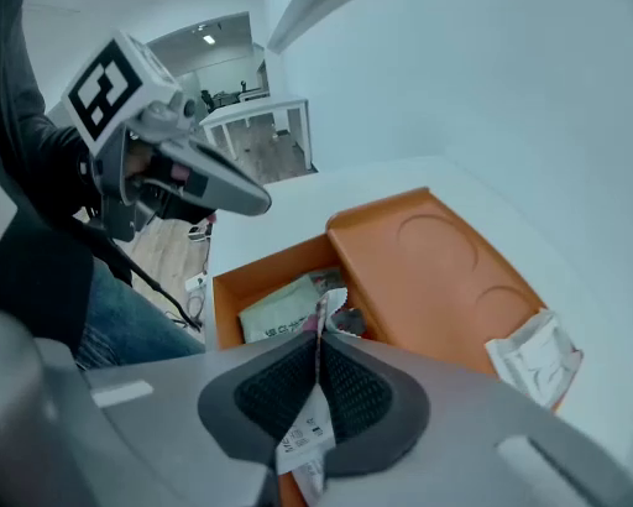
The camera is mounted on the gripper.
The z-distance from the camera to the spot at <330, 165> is 54.8 inches.
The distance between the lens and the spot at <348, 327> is 6.6 inches.
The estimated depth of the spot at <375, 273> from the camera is 5.8 inches.
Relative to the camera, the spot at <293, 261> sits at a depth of 7.7 inches.
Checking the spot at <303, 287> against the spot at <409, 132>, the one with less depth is the spot at <303, 287>.
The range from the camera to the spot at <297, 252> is 7.5 inches.
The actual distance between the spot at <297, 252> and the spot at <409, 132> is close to 24.7 inches.
